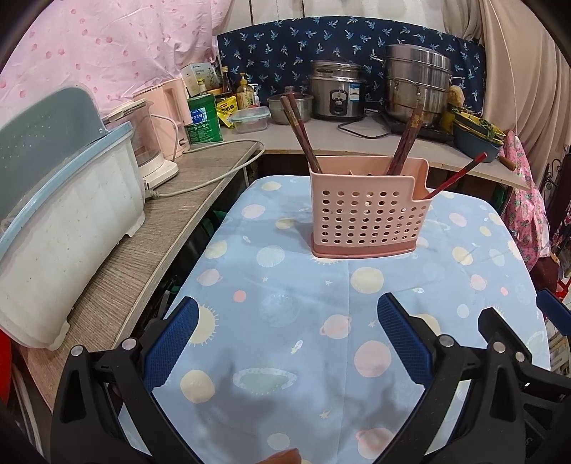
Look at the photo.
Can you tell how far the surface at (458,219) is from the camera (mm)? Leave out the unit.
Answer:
376
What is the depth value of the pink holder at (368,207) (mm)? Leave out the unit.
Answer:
277
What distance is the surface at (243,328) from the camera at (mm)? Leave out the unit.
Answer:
268
